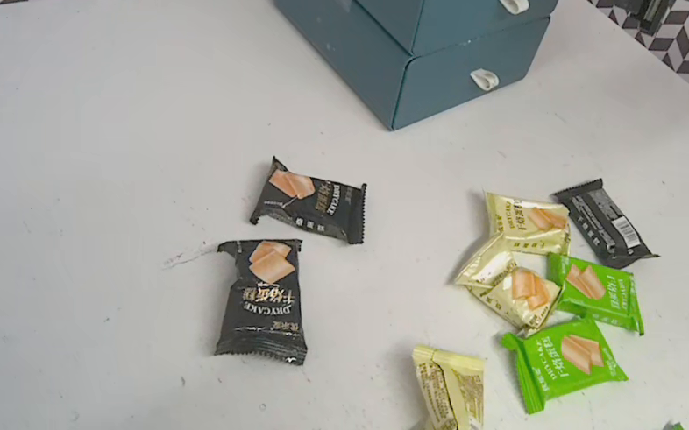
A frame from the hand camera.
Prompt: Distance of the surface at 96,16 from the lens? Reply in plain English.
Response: The distance from the camera to the surface at 96,16 is 0.547 meters.

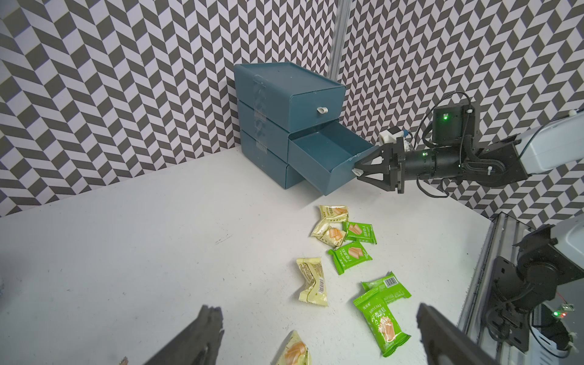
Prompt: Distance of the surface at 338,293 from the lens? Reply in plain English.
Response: The distance from the camera to the surface at 338,293 is 0.373 meters.

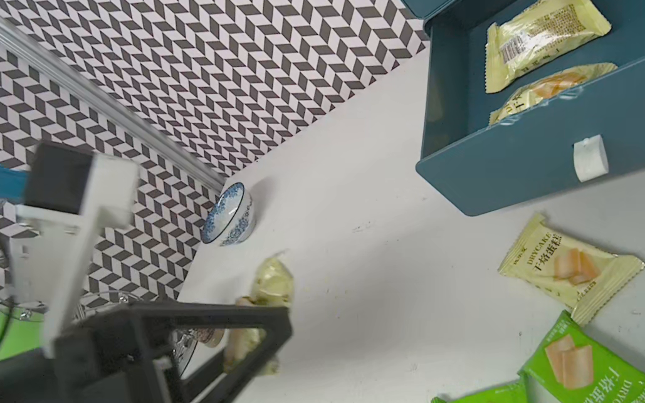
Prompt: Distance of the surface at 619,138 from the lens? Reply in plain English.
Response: The distance from the camera to the surface at 619,138 is 0.239 meters.

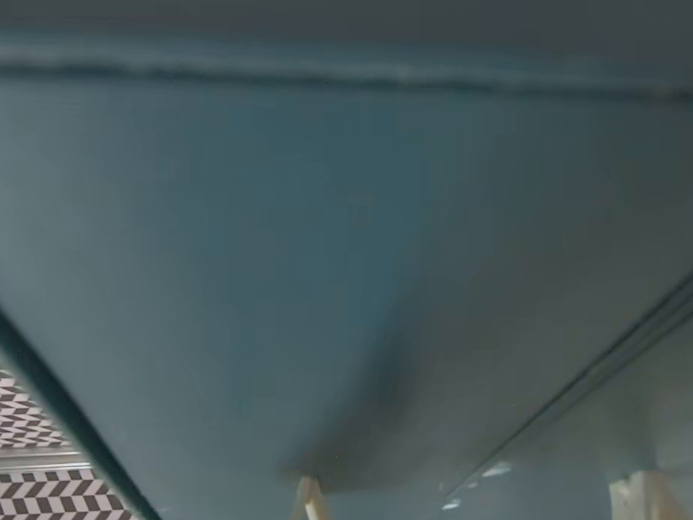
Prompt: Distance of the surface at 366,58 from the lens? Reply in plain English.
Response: The distance from the camera to the surface at 366,58 is 0.038 meters.

